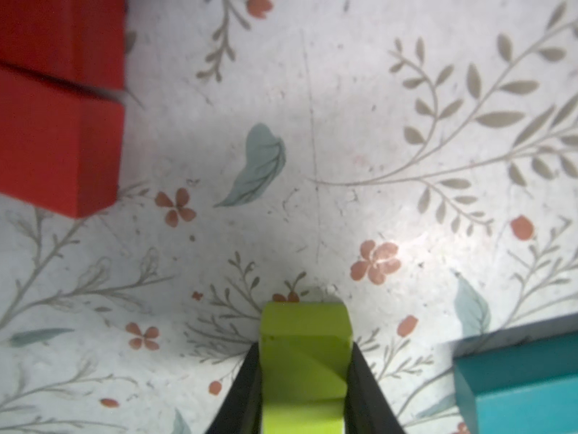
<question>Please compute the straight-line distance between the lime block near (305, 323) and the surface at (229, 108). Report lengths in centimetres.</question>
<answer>6.6 cm.</answer>
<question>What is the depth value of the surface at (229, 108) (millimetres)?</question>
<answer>68 mm.</answer>
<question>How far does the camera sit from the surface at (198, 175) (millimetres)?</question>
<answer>75 mm.</answer>
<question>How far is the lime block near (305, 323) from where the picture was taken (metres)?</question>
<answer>0.080 m.</answer>
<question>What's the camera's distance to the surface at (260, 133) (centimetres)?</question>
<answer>7.0 cm.</answer>
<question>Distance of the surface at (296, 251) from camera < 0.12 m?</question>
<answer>Yes.</answer>
